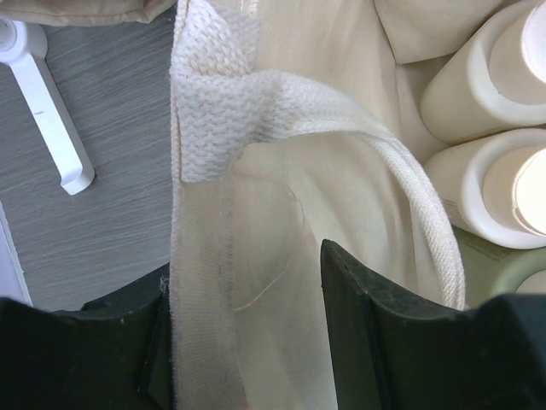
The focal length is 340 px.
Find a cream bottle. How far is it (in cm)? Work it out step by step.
Location: (488, 179)
Opposite edges: (485, 138), (485, 237)
Size in the image = 237 − 138 = 99 px
Physical size ≈ 5.9 cm
Distance from the camera = focal length × physical size ÷ size in the image = 340 × 5.9 ÷ 99 = 20.3 cm
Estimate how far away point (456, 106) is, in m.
0.215
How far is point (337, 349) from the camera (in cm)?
11.1
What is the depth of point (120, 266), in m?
0.387
